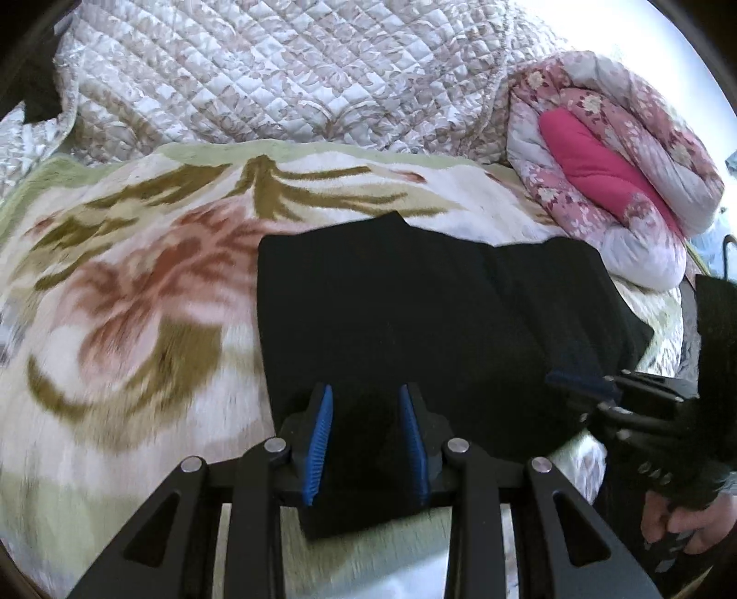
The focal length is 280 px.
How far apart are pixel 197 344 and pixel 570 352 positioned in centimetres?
27.9

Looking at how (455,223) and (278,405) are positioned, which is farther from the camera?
(455,223)

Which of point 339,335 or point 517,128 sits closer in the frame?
point 339,335

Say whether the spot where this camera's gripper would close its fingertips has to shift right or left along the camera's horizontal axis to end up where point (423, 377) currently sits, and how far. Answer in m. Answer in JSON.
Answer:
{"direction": "right", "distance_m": 0.034}

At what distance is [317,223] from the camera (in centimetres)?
25.8

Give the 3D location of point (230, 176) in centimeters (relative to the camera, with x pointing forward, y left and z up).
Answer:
(27.5, 15.6, 16.3)

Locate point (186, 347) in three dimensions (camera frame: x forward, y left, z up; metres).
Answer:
(0.144, 0.106, -0.018)

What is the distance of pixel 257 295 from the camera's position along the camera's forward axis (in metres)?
0.172

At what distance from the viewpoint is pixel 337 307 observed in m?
0.179

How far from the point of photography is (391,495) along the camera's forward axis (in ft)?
0.386

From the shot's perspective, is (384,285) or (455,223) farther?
(455,223)

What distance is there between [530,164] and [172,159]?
63.0 centimetres

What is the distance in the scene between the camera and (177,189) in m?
0.249

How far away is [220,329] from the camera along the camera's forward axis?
0.156 meters

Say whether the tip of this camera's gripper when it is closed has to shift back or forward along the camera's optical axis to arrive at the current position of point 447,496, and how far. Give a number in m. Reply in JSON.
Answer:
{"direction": "back", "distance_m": 0.066}

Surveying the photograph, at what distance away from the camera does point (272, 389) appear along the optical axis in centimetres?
13.5

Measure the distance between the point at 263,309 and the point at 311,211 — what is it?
148 millimetres

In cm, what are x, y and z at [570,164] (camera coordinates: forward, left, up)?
(36.5, -38.4, 28.2)

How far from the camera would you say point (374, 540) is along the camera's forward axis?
0.104m

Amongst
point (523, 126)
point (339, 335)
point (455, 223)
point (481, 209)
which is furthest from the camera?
point (523, 126)

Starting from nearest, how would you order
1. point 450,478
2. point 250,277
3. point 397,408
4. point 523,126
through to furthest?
point 450,478 → point 397,408 → point 250,277 → point 523,126

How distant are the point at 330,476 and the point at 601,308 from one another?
0.305 meters

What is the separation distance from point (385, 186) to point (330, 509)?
31.2cm

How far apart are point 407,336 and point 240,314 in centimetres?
10.6

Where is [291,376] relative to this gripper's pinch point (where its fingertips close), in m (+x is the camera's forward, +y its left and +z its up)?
(0.011, 0.037, 0.004)

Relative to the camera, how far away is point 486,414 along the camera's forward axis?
154mm

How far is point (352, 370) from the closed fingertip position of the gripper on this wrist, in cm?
2.2
